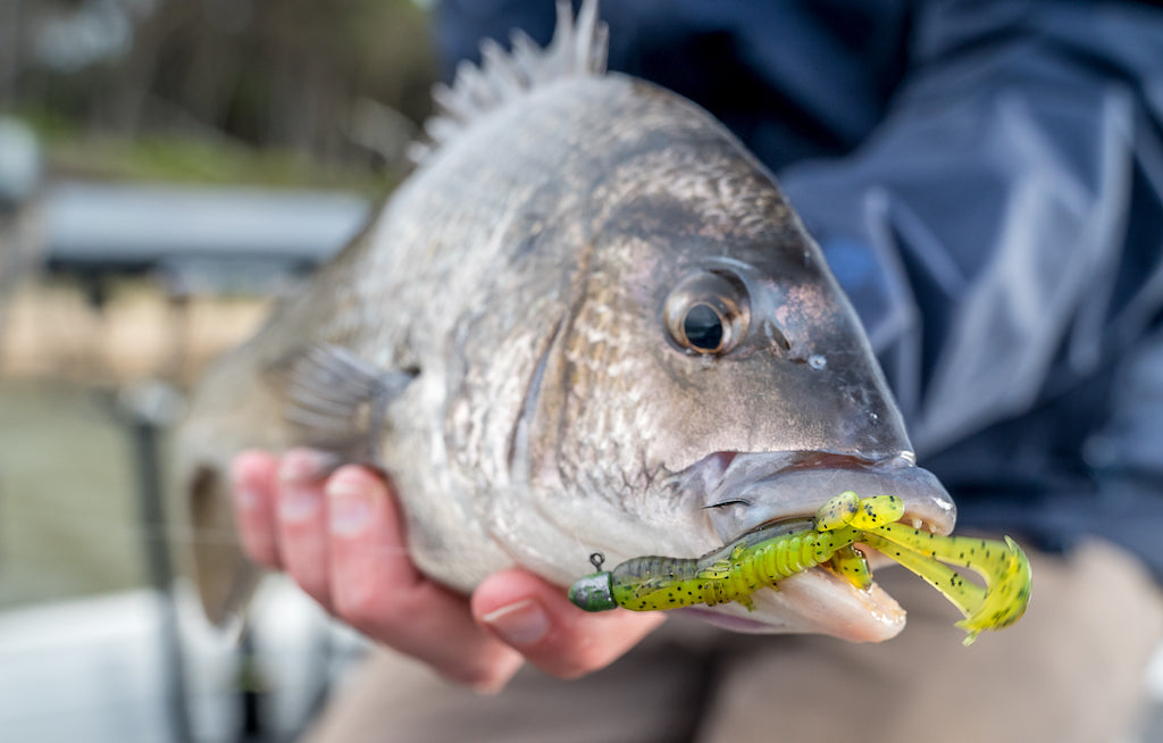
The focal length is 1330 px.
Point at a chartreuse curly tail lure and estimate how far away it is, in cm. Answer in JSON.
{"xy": [821, 550], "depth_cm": 21.6}
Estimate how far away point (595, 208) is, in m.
0.298
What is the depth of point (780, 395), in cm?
24.5
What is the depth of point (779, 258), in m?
0.262
